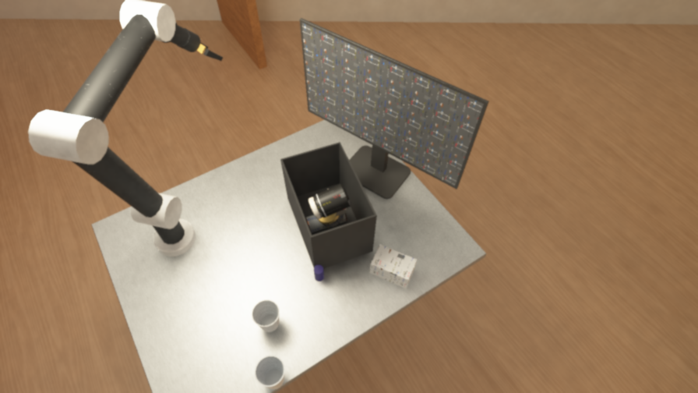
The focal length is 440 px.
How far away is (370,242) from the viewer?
4.530ft

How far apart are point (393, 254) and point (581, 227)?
1.401m

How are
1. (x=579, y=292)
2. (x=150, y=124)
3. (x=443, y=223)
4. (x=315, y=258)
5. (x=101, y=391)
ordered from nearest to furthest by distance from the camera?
(x=315, y=258) → (x=443, y=223) → (x=101, y=391) → (x=579, y=292) → (x=150, y=124)

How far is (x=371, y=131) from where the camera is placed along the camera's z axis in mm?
1468

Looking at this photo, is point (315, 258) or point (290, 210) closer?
point (315, 258)

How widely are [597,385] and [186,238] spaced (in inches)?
68.64

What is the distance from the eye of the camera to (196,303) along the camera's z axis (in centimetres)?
133.6

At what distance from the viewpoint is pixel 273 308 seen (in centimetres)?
128.2

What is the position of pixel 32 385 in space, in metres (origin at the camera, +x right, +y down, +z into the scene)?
(-1.307, 0.780, 1.819)

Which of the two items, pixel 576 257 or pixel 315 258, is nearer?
pixel 315 258

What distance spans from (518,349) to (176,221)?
4.955 feet

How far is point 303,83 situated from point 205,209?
1.578 meters

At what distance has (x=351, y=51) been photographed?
49.84 inches

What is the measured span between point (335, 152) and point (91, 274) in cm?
144.9

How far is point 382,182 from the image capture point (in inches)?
62.65

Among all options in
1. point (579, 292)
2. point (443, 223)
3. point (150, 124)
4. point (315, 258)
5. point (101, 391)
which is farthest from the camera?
point (150, 124)

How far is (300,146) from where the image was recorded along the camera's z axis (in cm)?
169.8

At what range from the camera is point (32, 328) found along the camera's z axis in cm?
195.3

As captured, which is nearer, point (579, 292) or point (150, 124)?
point (579, 292)

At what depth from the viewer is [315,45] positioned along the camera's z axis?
1.340 meters

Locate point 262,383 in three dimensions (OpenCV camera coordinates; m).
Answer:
(-0.226, 0.486, 1.148)

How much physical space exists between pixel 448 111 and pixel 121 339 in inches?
66.57

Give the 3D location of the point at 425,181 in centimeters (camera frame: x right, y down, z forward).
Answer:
(42.4, -8.4, 243.6)
